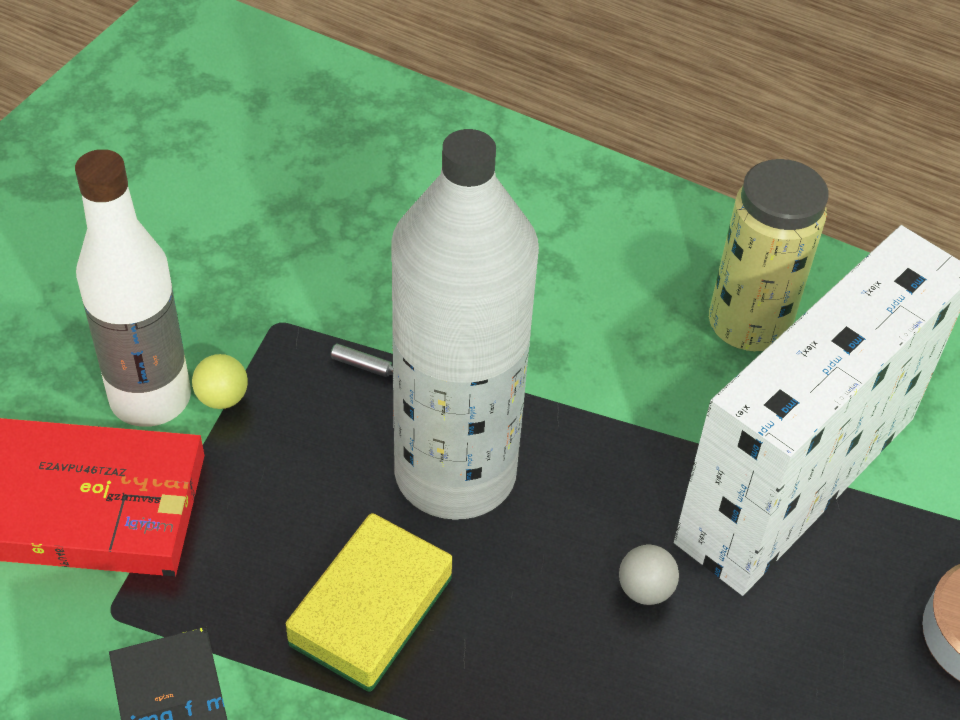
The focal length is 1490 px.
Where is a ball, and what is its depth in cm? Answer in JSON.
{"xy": [219, 381], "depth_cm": 106.8}
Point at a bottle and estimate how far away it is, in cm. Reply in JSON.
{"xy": [461, 334], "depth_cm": 88.8}
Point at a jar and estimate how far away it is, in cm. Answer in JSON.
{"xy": [768, 253], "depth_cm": 106.1}
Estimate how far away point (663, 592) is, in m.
0.983
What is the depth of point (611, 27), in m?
2.803
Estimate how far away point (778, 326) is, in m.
1.125
